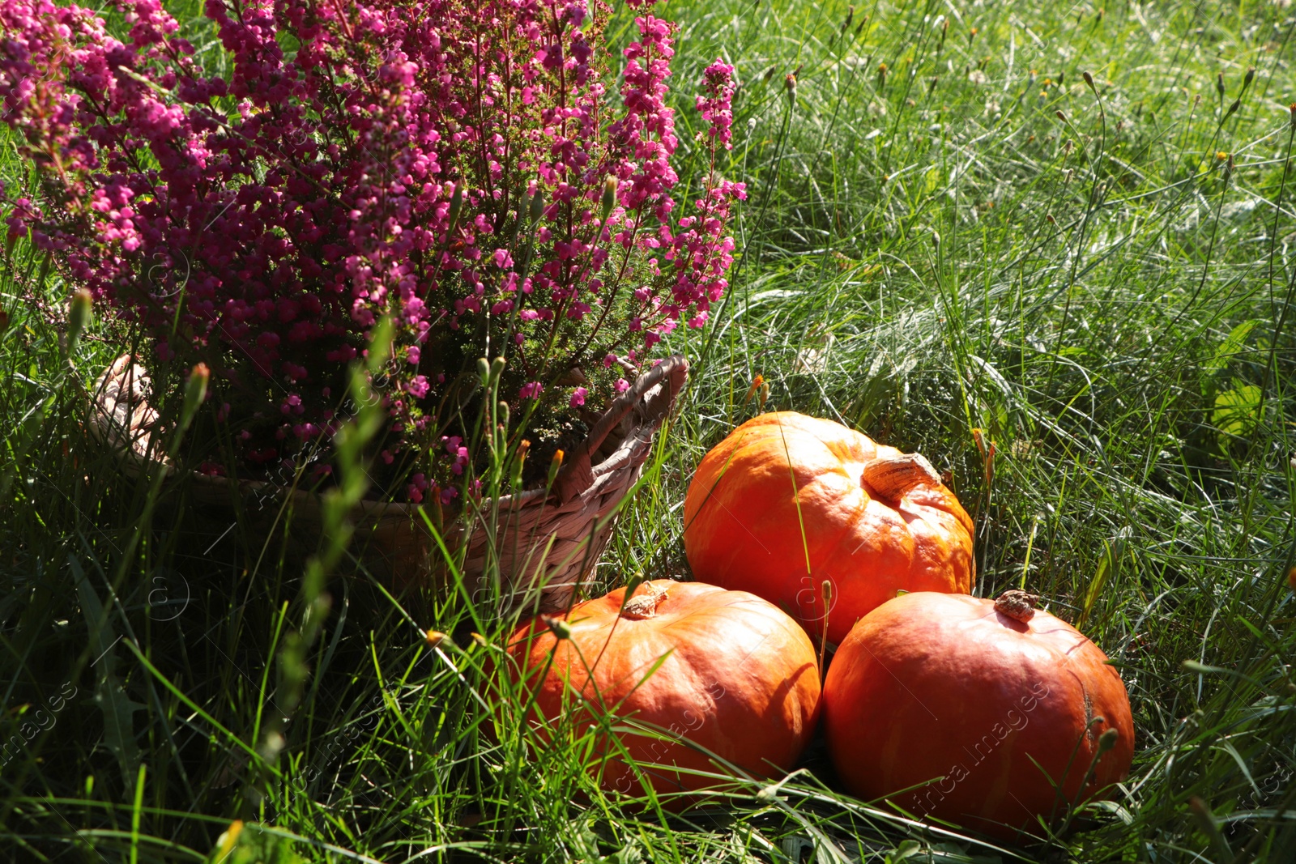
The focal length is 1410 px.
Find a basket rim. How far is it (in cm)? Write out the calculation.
Location: (565, 487)
Opposite edges: (94, 430), (654, 430)
Size in the image = 654 - 94 = 560 px
True size: about 31.5 cm
Depth = focal length * true size / size in the image = 1410 * 31.5 / 560 = 79.3 cm
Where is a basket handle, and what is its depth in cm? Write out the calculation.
Location: (609, 420)
Opposite edges: (554, 492), (682, 355)
Size in the image = sqrt((682 - 554)^2 + (492 - 355)^2) = 187 px
True size: about 10.5 cm
Depth = focal length * true size / size in the image = 1410 * 10.5 / 187 = 79.2 cm
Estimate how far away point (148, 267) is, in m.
0.74
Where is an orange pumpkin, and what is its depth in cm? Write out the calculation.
Location: (691, 686)
Opposite edges: (509, 652), (818, 704)
Size in the image = sqrt((818 - 509)^2 + (704 - 652)^2) = 313 px
True size: about 18.0 cm
Depth = focal length * true size / size in the image = 1410 * 18.0 / 313 = 81.1 cm
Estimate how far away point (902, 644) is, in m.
0.82
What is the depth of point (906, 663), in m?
0.81
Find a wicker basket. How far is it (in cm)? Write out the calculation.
Location: (402, 537)
Opposite edges: (122, 464), (615, 511)
Size in the image = sqrt((615 - 122)^2 + (511 - 464)^2) = 495 px
True size: about 28.0 cm
Depth = focal length * true size / size in the image = 1410 * 28.0 / 495 = 79.8 cm
